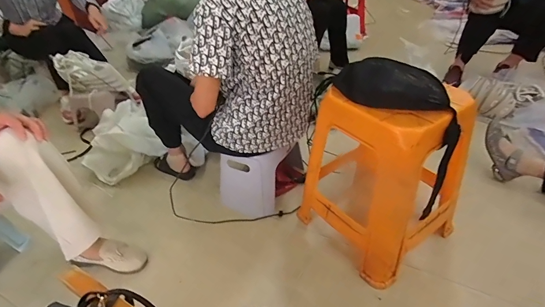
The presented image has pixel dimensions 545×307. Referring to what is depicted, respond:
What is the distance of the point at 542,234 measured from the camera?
3.540ft

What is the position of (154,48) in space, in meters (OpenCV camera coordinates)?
(-0.754, -0.673, 2.068)

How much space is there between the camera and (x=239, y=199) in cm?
112.7

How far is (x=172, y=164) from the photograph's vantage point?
130.6 centimetres

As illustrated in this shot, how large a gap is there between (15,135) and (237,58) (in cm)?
53.2

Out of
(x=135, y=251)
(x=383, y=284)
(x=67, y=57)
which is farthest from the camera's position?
(x=67, y=57)

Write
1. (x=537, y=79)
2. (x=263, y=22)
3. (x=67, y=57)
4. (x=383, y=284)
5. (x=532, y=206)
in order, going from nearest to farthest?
(x=263, y=22), (x=383, y=284), (x=532, y=206), (x=67, y=57), (x=537, y=79)

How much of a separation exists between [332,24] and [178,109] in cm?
137.8

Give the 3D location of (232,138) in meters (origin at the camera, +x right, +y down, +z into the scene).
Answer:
(-0.117, -0.043, 0.944)

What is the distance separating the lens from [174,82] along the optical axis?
1.051 meters

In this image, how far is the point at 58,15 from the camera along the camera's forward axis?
171.4cm

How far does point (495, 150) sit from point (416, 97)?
0.628m

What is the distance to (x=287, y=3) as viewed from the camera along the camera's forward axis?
2.676ft

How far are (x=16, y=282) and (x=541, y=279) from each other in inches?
62.67

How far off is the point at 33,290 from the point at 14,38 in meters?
1.377

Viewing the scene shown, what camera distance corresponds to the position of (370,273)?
912 millimetres

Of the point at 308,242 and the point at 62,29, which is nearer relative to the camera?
the point at 308,242

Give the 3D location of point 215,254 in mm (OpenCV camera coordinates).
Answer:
(-182, 324, 1037)

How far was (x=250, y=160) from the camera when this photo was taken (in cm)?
104.6

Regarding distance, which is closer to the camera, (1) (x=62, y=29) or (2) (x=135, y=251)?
(2) (x=135, y=251)

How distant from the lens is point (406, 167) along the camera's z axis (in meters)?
0.735

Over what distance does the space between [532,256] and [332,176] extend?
685mm
